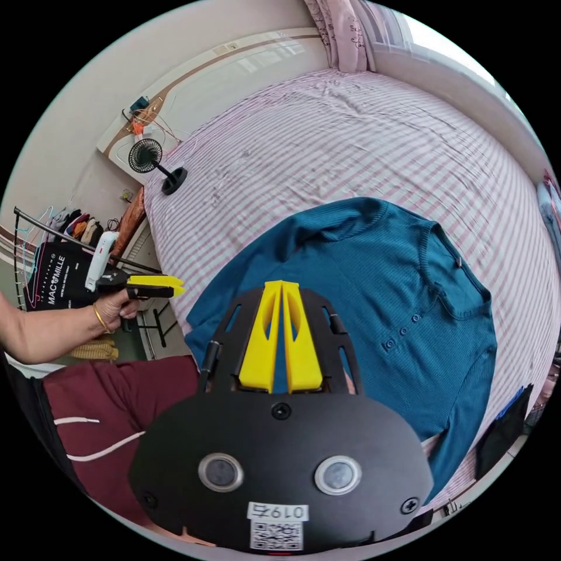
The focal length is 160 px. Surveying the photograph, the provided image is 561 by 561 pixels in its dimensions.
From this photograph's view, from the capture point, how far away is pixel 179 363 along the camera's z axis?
0.399 m

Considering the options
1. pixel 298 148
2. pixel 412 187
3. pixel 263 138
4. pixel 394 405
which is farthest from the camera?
pixel 263 138

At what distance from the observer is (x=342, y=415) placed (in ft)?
0.138

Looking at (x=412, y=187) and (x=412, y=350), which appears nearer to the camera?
(x=412, y=350)

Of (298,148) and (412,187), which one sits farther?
(298,148)

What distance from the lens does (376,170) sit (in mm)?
367

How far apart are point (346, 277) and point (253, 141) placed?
70.7 centimetres

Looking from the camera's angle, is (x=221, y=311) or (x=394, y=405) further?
(x=221, y=311)

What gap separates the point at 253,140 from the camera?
551mm

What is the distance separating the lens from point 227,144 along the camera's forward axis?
0.605m

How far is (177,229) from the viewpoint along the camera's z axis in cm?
56.0

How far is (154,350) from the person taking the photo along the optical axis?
1287 millimetres

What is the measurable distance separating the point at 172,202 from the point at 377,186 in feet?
2.811

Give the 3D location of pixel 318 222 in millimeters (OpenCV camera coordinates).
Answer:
(78, -140, 349)

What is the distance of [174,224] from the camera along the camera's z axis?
0.576 m

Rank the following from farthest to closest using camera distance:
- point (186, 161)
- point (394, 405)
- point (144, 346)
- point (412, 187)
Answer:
1. point (144, 346)
2. point (186, 161)
3. point (412, 187)
4. point (394, 405)

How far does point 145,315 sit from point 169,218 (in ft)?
4.916

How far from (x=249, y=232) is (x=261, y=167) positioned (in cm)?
27.5

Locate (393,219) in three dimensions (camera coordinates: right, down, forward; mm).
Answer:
(268, -158, 326)

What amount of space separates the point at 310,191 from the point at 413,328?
1.414ft

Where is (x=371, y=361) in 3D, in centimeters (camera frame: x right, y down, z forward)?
(17.8, 15.5, 27.9)

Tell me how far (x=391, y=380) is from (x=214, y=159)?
1026 millimetres

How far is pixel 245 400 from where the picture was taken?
0.047 meters
